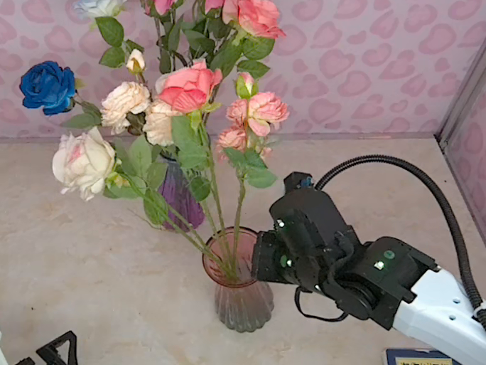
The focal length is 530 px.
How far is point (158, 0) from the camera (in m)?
0.83
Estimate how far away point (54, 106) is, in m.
0.73
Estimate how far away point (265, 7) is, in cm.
75.0
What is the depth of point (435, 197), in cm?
61.3
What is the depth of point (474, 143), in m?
1.17
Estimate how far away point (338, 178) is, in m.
0.68
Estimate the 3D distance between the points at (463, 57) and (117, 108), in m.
0.82
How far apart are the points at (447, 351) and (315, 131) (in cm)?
81.5
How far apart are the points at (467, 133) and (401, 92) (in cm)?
18.0
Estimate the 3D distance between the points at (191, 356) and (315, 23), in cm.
67.6
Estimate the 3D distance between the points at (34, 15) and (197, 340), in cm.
68.0
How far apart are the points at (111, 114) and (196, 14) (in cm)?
29.7
